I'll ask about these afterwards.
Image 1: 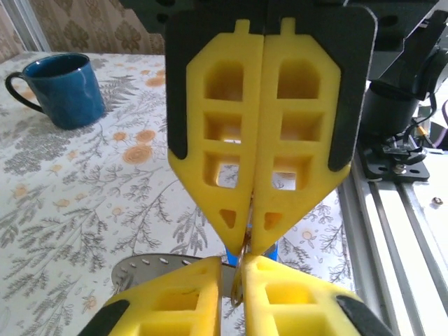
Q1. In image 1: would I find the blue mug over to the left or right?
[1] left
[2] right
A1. [1]

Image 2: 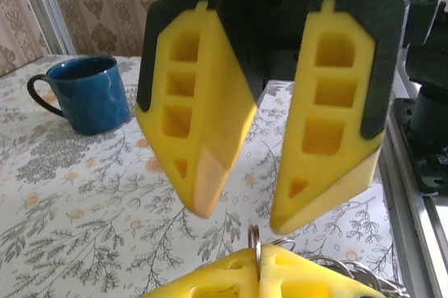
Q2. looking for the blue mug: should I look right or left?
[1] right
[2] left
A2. [2]

